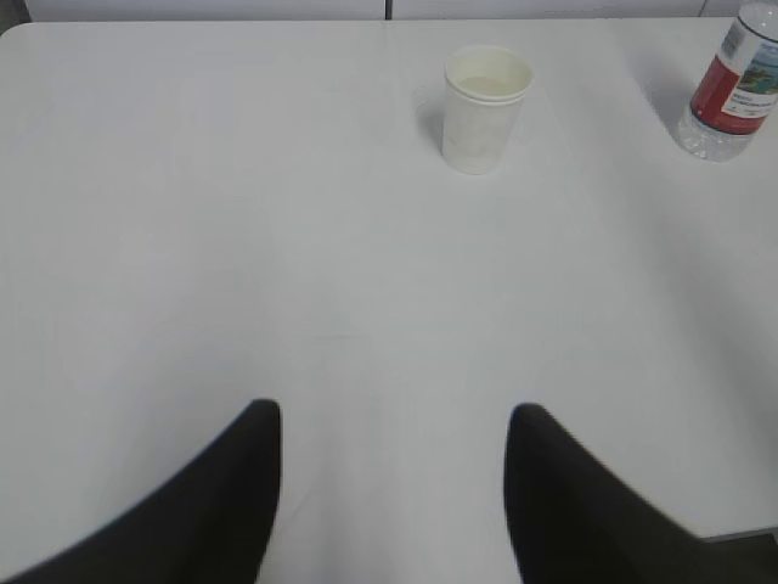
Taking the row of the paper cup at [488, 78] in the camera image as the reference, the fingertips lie below it.
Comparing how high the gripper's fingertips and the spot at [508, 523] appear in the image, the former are higher.
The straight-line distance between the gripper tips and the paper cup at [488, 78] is 17.2 inches.
